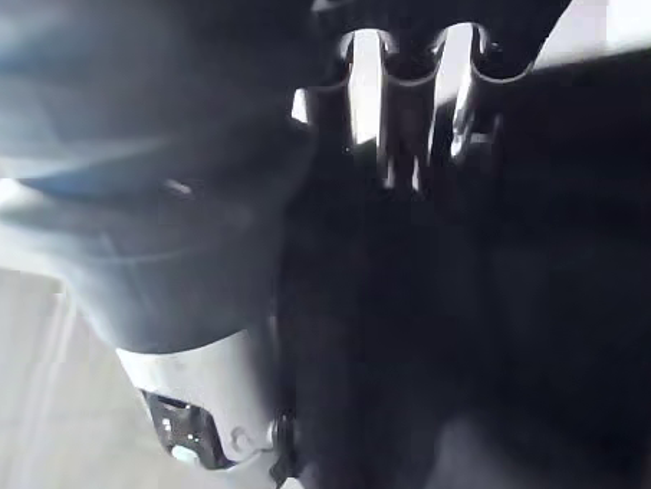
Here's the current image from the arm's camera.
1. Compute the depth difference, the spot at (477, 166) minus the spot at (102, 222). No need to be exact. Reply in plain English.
The camera's distance to the spot at (477, 166) is greater than its distance to the spot at (102, 222) by 5 centimeters.
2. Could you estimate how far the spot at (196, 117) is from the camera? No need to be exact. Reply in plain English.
The range from the camera to the spot at (196, 117) is 5 centimeters.
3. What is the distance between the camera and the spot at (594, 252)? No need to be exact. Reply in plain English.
The distance between the lens and the spot at (594, 252) is 10 centimeters.
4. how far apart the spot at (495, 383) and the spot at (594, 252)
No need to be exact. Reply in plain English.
A straight line from the spot at (495, 383) to the spot at (594, 252) would be 4 centimeters long.
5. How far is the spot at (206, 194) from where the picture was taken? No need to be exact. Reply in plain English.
The distance between the lens and the spot at (206, 194) is 6 centimeters.
